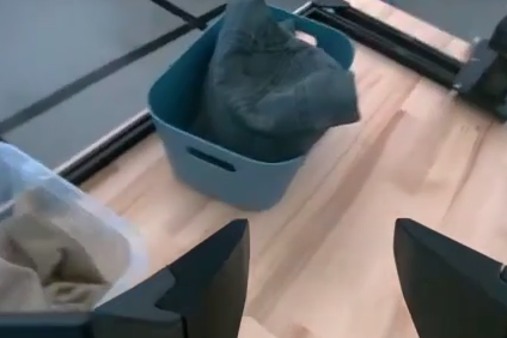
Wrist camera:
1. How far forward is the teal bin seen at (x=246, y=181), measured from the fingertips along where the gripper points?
0.298 meters
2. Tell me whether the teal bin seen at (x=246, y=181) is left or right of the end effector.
Left
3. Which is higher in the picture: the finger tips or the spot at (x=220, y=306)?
The finger tips
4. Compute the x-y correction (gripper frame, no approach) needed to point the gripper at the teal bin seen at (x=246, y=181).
Left by 0.057 meters and down by 0.099 meters
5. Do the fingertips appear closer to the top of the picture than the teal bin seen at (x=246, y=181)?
No
